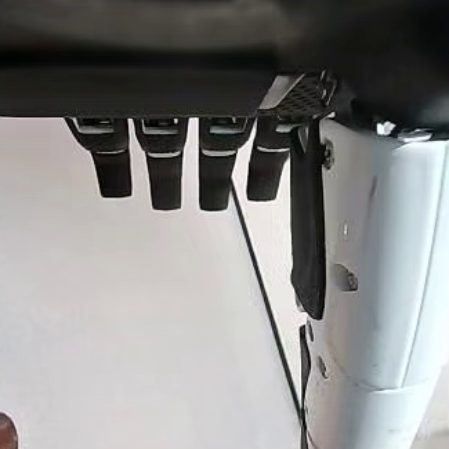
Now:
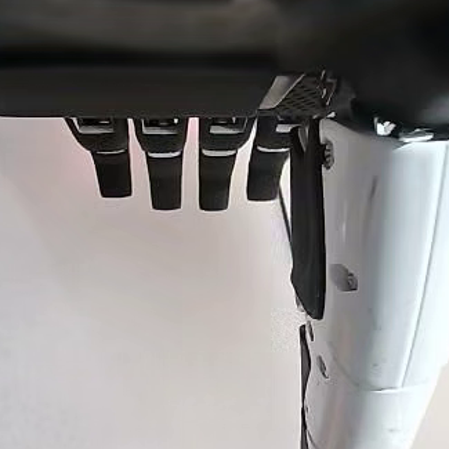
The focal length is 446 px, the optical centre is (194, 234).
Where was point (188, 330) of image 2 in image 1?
[100, 233]
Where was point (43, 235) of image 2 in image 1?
out of view
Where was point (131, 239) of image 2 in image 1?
[28, 149]
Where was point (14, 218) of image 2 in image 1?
out of view
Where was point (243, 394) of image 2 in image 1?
[162, 286]
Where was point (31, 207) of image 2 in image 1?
out of view
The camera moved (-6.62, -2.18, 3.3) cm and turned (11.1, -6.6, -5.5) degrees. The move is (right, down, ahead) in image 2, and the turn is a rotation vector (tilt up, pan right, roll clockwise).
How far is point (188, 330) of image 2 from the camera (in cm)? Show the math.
Match in image 1: (100, 233)
Lens distortion: small
Without the rotation = (100, 233) rotated by (-11.1, 6.6, 5.5) degrees = (148, 313)
Parallax in x = 148 - 188 = -40 px
Pixels from centre = 148 - 194 = -46 px
Depth = (focal length * move right - pixels from centre * move ahead) / parallax = (446 * (-6.62) - (-46) * 3.3) / (-40) = (-2952.52 - (-151.8)) / (-40) = -2800.72 / (-40) = 70.0 cm
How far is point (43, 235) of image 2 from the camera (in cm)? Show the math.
Match in image 1: out of view, so can't triangulate
Estimated depth: about 54.8 cm
